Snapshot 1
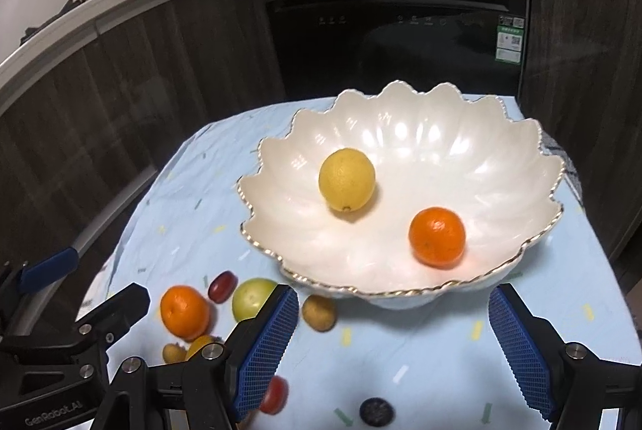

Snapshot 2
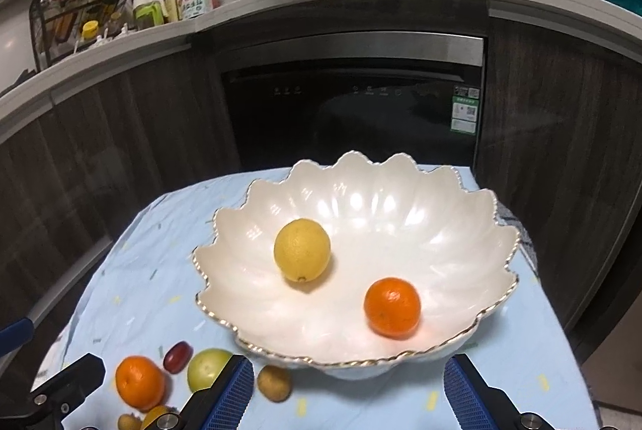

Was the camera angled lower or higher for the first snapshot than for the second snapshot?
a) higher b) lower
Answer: b)
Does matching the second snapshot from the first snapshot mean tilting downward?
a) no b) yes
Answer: a)
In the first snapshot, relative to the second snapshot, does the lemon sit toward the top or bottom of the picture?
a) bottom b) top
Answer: b)
